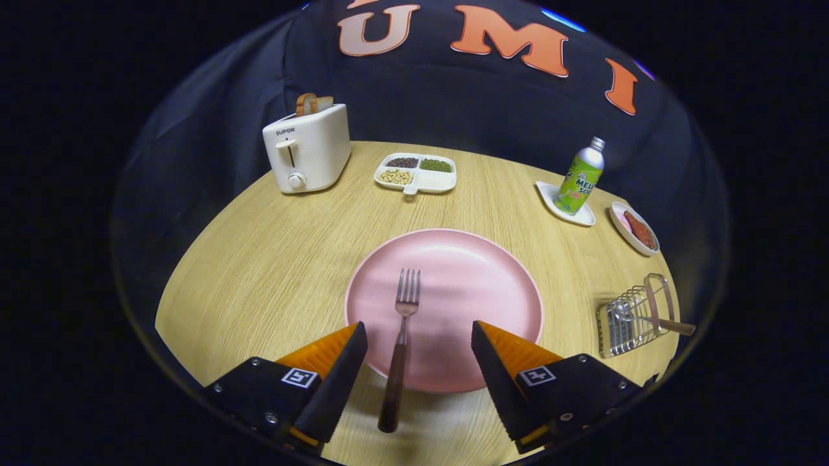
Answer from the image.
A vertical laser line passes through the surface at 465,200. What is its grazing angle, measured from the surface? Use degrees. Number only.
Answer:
90
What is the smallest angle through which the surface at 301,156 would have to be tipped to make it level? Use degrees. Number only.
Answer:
90
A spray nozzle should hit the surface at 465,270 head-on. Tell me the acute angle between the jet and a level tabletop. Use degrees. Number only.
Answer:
86
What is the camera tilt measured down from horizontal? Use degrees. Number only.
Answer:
47
